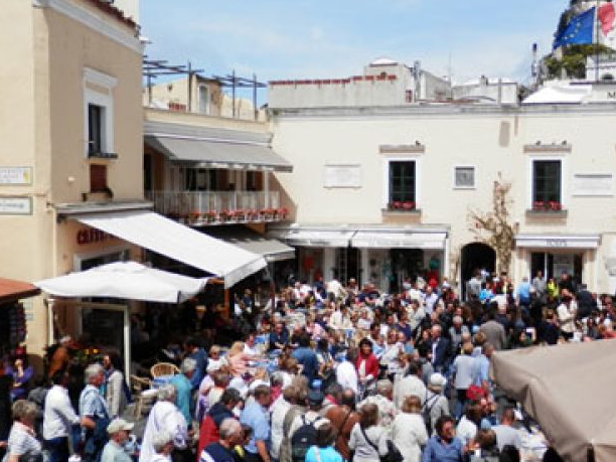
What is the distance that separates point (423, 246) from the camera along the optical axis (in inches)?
916

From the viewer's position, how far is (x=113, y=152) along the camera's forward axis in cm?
1687

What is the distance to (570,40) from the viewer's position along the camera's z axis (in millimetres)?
30132

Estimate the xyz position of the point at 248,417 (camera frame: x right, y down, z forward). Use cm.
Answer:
(-62, 195, 819)

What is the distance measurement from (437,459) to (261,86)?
19.9 meters

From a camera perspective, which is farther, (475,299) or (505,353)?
(475,299)

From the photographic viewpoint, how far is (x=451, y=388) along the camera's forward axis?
40.5ft

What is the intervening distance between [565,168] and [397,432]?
1723cm

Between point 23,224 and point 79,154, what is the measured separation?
193 centimetres

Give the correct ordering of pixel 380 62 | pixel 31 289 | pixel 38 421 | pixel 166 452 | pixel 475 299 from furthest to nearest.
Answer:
pixel 380 62
pixel 475 299
pixel 31 289
pixel 38 421
pixel 166 452

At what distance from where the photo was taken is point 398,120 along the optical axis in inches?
961

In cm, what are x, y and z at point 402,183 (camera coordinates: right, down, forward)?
(300, -151, 2460)

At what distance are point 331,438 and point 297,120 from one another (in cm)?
1918

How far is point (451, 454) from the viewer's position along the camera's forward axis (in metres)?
7.48

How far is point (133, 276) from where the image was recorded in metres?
13.1

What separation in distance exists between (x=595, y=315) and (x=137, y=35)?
39.9ft

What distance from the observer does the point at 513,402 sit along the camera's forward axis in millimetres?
11558

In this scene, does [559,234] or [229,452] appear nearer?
[229,452]

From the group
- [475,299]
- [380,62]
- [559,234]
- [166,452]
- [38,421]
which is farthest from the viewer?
[380,62]

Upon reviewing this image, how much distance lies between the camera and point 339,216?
2516 centimetres

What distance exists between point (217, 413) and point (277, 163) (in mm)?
16549

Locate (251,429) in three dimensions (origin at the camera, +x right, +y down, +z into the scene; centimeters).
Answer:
(-56, 197, 777)
